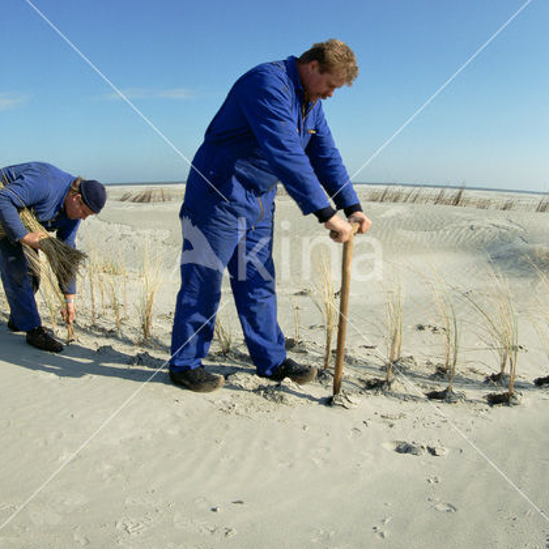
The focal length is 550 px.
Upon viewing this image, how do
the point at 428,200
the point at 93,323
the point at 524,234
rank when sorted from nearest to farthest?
the point at 93,323 < the point at 524,234 < the point at 428,200

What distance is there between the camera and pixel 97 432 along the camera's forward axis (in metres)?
2.75

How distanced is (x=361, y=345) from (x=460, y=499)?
228cm

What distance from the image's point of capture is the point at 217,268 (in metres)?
3.13

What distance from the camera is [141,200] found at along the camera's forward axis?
1593 cm

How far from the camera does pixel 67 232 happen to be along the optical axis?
4.06 meters

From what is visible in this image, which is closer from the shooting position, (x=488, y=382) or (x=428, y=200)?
(x=488, y=382)

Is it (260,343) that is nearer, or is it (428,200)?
(260,343)

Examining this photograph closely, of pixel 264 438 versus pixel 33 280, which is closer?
pixel 264 438

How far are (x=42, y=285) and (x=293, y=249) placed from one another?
5378mm

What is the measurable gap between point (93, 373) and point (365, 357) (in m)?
1.95

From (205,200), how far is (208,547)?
5.81 feet

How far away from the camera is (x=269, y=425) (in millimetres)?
2889

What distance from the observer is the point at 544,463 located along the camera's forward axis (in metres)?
2.46

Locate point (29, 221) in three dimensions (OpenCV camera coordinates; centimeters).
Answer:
(-169, -37, 378)

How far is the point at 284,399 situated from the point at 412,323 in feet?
8.21

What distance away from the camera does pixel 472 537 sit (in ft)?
6.49

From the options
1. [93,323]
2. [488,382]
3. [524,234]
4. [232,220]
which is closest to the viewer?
[232,220]

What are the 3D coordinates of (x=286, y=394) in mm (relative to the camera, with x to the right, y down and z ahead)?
(73, 699, 3244)

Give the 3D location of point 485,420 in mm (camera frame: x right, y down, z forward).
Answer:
(1150, 791, 3008)

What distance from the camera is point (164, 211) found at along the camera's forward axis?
11921 mm

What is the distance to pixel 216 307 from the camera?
3.25 meters

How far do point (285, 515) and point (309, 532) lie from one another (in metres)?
0.14
